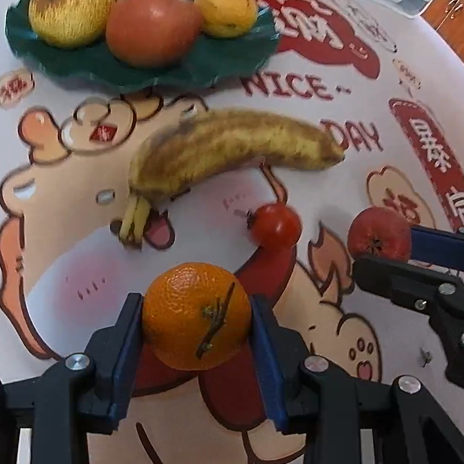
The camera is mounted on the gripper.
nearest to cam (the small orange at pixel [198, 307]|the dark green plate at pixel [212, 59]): the small orange
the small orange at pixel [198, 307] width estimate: 3.7 cm
